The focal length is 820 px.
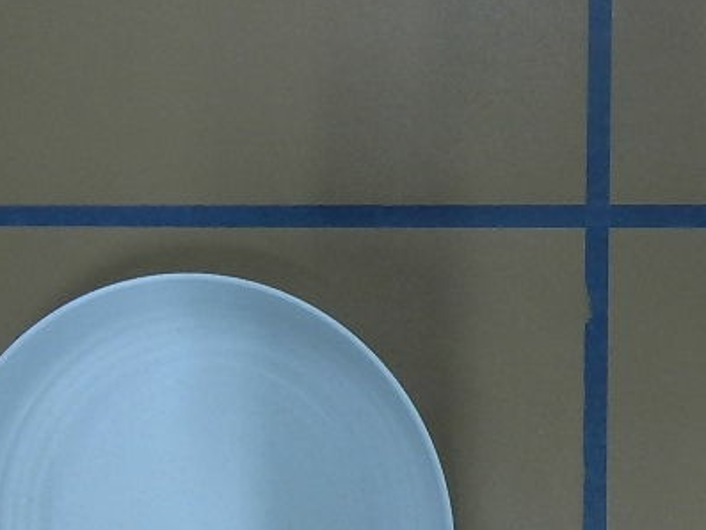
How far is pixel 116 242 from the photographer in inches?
15.52

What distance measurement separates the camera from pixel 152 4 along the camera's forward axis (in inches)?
15.61

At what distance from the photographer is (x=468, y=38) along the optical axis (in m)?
0.37

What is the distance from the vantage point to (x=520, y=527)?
35.3cm

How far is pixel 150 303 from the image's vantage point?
1.212 feet

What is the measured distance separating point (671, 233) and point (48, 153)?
289mm

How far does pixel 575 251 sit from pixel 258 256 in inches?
5.63

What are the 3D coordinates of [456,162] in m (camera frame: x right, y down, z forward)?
(0.046, -0.046, 0.367)

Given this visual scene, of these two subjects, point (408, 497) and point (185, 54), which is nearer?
point (408, 497)

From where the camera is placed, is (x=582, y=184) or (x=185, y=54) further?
(x=185, y=54)

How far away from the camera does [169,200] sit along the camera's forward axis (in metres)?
0.39

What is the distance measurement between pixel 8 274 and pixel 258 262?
12.2cm

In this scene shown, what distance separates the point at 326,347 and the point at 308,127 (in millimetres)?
102

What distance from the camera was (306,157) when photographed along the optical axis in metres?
0.38

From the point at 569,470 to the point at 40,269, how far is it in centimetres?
26.2

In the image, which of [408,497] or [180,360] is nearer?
[408,497]

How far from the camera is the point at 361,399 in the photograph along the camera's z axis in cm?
35.5

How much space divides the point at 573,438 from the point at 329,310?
0.12m

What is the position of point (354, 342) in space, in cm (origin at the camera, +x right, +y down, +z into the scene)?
(0.1, 3.3, 34.8)

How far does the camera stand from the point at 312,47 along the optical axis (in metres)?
0.38

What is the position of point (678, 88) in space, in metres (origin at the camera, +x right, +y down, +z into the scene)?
(0.142, -0.077, 0.351)
